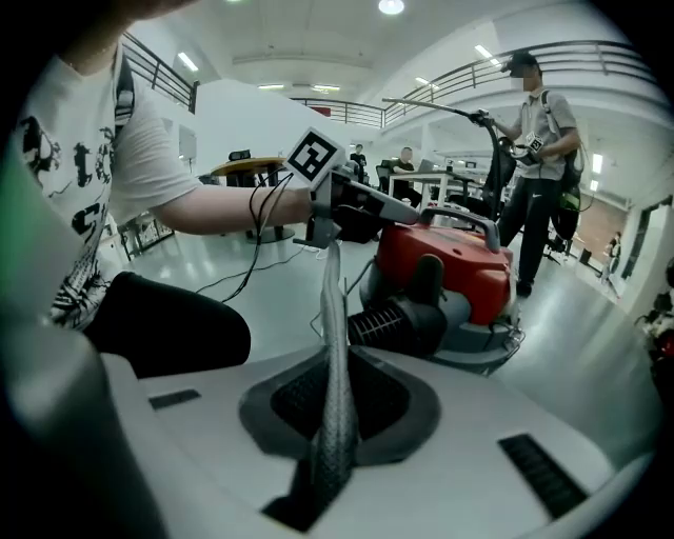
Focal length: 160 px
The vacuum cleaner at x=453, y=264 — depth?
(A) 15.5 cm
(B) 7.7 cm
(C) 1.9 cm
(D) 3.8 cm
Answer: (A) 15.5 cm
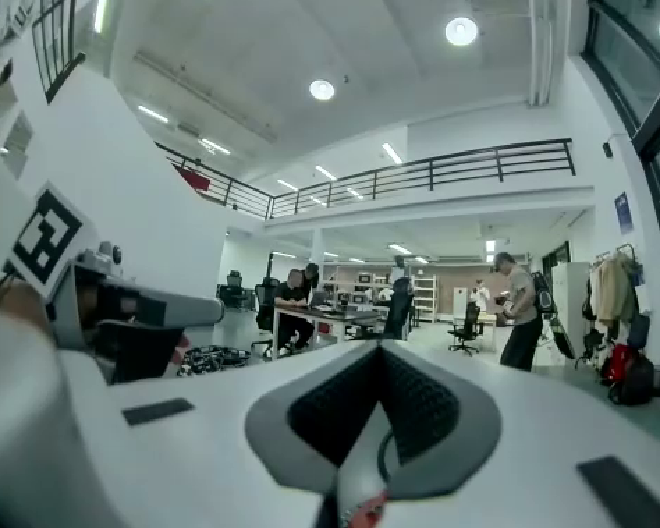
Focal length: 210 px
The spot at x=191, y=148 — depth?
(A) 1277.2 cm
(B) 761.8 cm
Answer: (B) 761.8 cm
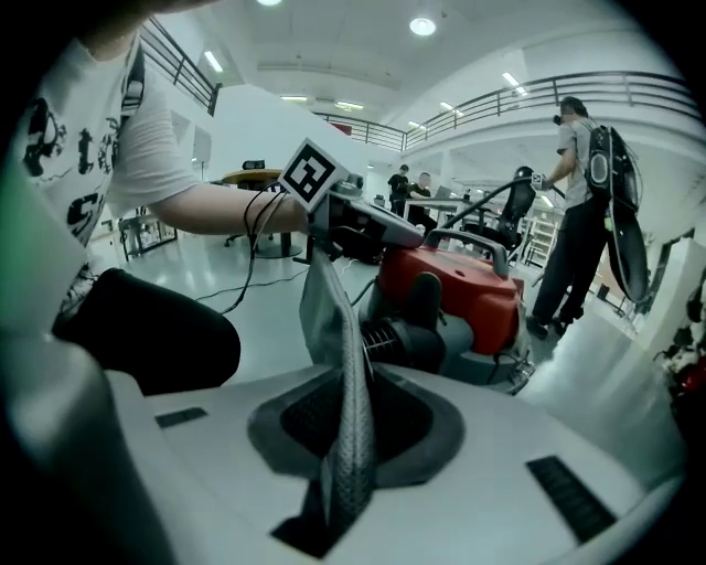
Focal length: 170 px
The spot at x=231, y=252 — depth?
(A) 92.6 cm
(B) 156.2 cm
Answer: (B) 156.2 cm
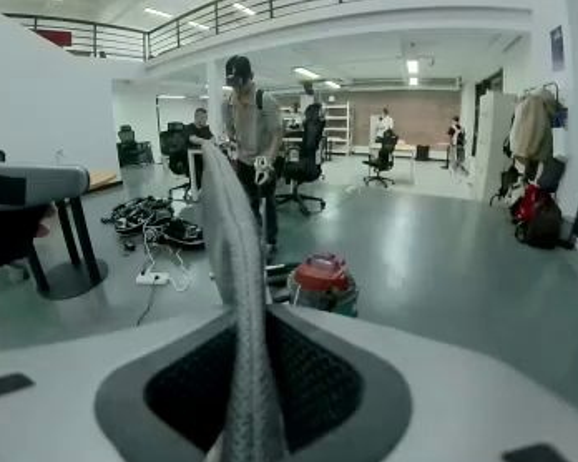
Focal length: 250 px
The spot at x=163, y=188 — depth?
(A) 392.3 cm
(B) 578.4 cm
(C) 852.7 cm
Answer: (A) 392.3 cm
